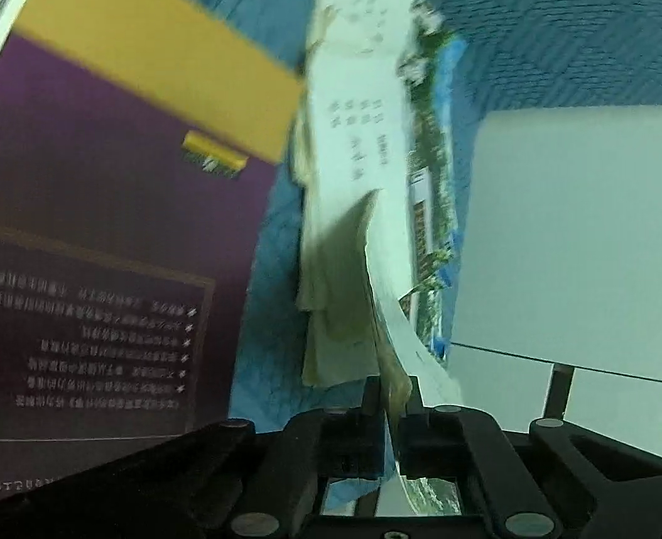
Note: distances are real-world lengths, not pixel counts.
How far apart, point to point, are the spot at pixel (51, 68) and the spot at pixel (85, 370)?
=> 8.7 cm
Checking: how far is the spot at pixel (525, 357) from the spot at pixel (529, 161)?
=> 24.7 cm
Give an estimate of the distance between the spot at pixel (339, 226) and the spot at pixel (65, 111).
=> 18.6 cm
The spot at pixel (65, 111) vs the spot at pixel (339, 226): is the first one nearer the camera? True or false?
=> true
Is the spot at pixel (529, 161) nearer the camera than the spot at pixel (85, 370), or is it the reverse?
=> the spot at pixel (85, 370)
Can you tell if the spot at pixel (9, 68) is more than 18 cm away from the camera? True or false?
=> false
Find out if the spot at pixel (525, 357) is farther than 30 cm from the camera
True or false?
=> true
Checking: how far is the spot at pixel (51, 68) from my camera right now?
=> 10.4 cm
